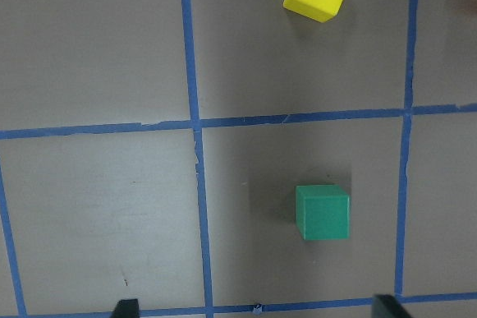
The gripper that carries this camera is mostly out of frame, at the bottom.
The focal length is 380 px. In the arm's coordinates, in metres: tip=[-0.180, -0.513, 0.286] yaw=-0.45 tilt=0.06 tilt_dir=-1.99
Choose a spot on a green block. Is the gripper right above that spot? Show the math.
Green block: pixel (323, 212)
Going straight down, the gripper lands at: (234, 175)
Gap right in the image: about 0.092 m
Gap up in the image: about -0.033 m
Image right, in the arm's axes = (cos(yaw), sin(yaw)) = (cos(-0.45), sin(-0.45)) = (0.900, -0.435)
Image up, in the arm's axes = (-sin(yaw), cos(yaw)) = (0.435, 0.900)
Move = gap right * image right + gap up * image up = 0.092 * (0.900, -0.435) + (-0.033) * (0.435, 0.900) = (0.068, -0.070) m
New position = tip + move = (-0.180, -0.513) + (0.068, -0.070) = (-0.112, -0.583) m
Length of the move = sqrt(0.068^2 + (-0.070)^2) = 0.098 m
Lined up (within 0.02 m)? 0.098 >= 0.02, so no
